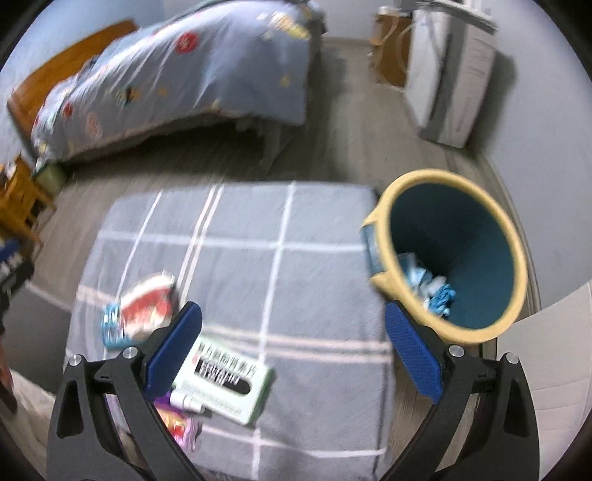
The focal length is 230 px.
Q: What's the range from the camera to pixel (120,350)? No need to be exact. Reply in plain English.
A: It's 22 centimetres away.
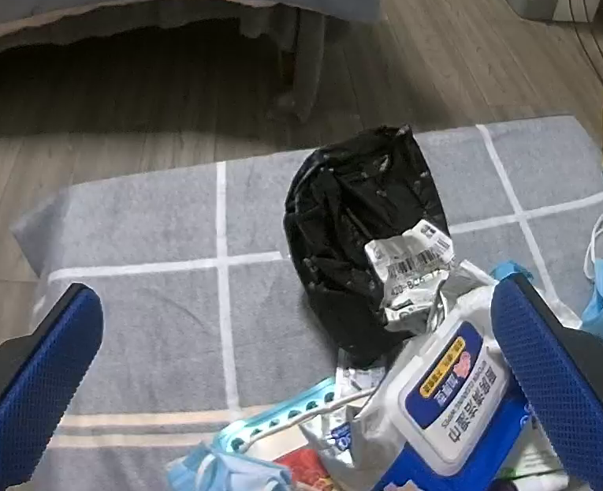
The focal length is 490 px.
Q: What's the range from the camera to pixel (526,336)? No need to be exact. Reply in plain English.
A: It's 10 centimetres away.
